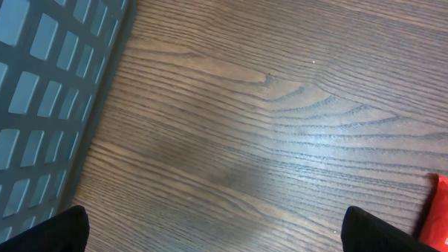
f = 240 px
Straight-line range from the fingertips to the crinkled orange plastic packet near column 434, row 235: 23.5 cm.
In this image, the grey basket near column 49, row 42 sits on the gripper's left.
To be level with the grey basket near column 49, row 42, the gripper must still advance 9.0 cm.
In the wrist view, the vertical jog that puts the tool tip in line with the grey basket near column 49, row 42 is 5.8 cm up.
